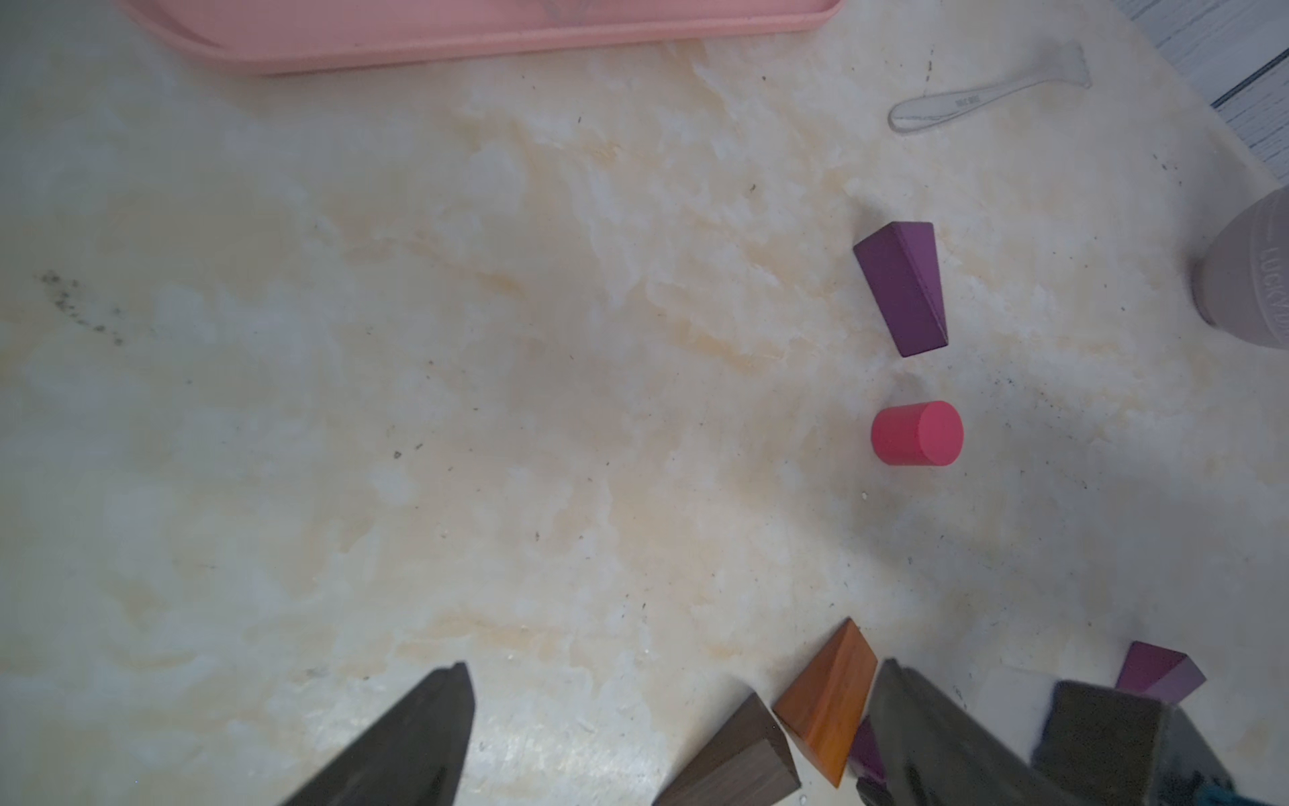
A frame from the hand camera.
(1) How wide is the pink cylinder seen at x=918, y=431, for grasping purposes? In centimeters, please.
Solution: 2.8 cm
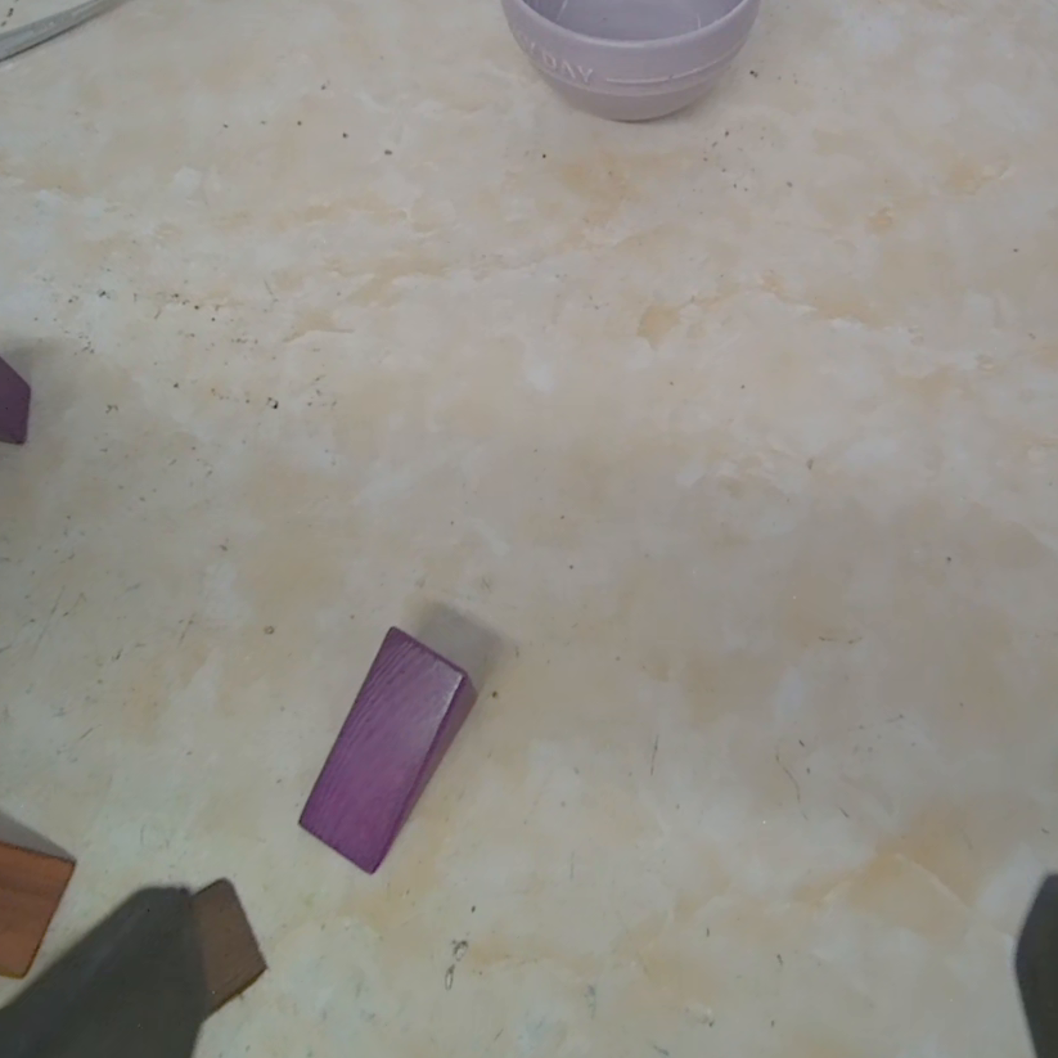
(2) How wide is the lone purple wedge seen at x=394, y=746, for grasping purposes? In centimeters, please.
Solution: 3.1 cm
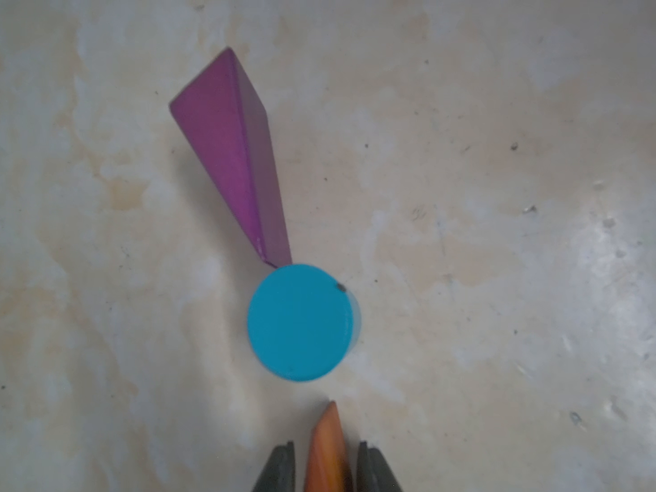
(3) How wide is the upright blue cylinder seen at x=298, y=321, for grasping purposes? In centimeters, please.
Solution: 2.9 cm
